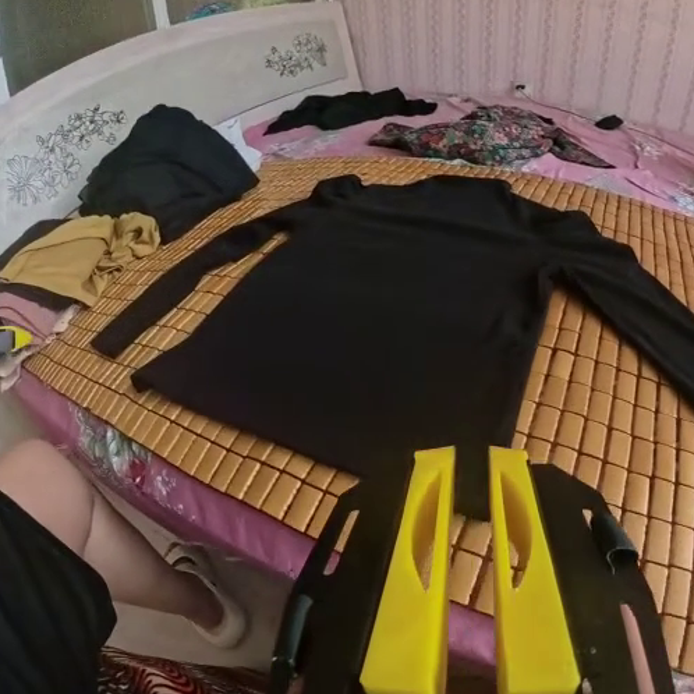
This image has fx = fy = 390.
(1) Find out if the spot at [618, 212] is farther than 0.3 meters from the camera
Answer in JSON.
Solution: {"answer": true}
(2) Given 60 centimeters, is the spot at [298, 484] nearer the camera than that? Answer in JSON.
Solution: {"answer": true}
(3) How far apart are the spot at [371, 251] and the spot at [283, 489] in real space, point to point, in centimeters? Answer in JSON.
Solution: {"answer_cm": 34.2}
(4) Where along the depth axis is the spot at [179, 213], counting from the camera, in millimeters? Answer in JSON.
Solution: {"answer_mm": 807}
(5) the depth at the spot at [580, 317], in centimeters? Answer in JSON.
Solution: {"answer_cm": 37.7}
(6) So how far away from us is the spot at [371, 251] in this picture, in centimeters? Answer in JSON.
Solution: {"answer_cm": 53.5}
